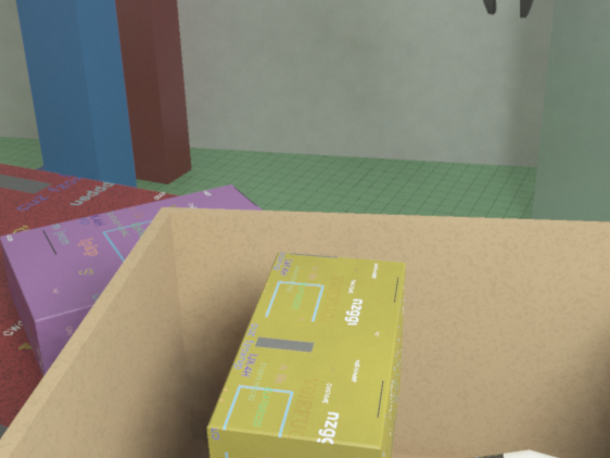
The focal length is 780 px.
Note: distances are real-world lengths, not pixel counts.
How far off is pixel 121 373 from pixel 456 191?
2258mm

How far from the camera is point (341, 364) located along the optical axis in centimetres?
32.2

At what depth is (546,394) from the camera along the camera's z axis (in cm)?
47.9

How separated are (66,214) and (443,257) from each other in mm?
539

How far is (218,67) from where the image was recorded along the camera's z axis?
2.822 m

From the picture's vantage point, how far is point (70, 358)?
1.080 feet

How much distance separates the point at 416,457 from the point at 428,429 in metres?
0.023

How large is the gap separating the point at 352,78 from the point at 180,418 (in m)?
2.340

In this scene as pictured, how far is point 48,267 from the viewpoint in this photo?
63.2 cm

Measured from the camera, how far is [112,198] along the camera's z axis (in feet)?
2.953

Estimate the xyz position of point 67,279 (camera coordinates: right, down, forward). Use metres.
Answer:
(-0.186, 0.039, 0.614)

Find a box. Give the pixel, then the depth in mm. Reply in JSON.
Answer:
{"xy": [313, 394], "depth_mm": 307}

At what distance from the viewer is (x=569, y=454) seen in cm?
49.7

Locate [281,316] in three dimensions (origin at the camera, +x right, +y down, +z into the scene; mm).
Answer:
(-10, 39, 351)

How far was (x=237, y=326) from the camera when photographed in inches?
19.13
